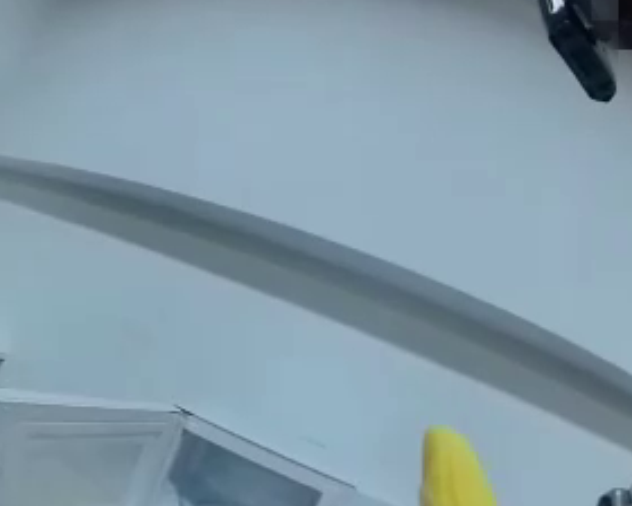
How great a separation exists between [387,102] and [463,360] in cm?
82.3

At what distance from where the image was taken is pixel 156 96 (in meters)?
1.209

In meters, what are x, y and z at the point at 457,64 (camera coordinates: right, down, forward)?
(0.501, -0.692, 1.198)

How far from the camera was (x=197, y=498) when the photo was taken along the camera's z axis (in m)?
0.582

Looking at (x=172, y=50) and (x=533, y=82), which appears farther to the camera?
(x=172, y=50)

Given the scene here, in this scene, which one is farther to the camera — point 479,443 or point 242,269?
point 242,269

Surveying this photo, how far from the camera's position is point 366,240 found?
902mm

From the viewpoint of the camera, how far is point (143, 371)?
90.9 centimetres

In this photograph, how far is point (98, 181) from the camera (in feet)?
3.736

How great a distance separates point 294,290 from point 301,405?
34.1cm

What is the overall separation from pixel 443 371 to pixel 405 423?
0.186m

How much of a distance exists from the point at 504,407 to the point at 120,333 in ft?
3.945

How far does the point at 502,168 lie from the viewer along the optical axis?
1003 mm

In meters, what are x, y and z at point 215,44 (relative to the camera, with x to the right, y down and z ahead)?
(-0.373, -0.858, 1.318)

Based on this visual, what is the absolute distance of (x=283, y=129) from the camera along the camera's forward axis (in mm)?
1076

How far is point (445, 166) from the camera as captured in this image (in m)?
1.003

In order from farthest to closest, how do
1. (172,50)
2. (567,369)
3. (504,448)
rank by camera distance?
(172,50) > (567,369) > (504,448)

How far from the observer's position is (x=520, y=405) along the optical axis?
33.74 inches

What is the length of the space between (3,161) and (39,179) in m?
0.230

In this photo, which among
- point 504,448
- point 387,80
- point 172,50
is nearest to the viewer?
point 504,448

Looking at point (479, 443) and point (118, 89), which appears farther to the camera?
point (118, 89)

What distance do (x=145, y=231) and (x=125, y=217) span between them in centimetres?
11.7

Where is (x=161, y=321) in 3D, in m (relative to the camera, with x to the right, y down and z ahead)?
(-0.481, 0.197, 0.979)
